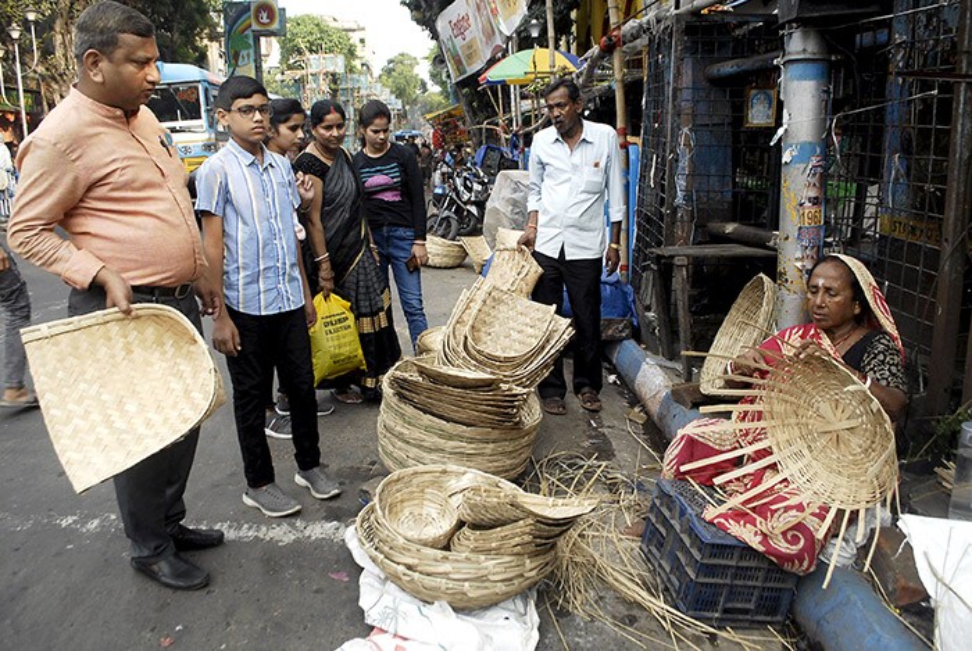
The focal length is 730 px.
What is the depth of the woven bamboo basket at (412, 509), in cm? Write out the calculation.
Opposite edges: (375, 507), (456, 507)
Real size ≈ 31.4 cm
Apparent size = 456 - 375 = 81 px
Depth = focal length * real size / apparent size = 730 * 31.4 / 81 = 283.0 cm
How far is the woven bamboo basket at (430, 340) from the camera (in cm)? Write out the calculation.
Opposite edges: (416, 354), (446, 326)
Real size ≈ 25.3 cm
Apparent size = sqrt((446 - 416)^2 + (354 - 326)^2) = 41 px
Depth = focal length * real size / apparent size = 730 * 25.3 / 41 = 450.5 cm
